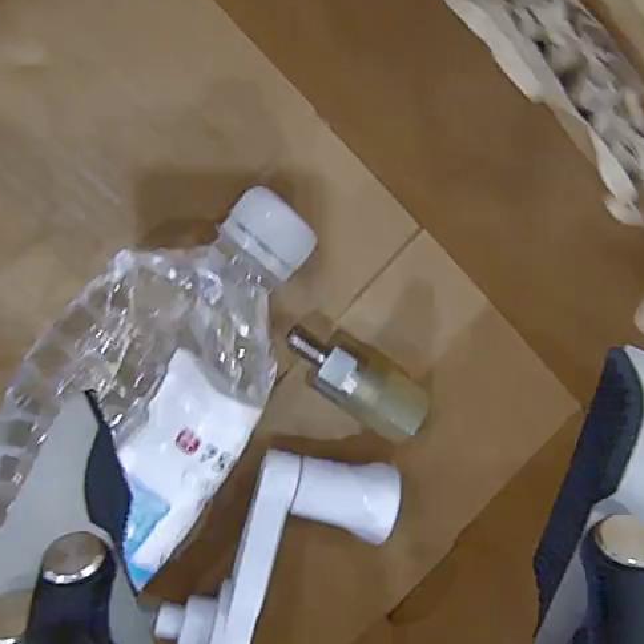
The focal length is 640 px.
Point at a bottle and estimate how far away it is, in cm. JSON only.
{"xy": [170, 341], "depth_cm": 21.8}
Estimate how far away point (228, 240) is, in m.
0.216
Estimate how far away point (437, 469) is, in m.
0.285
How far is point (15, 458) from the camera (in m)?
0.224
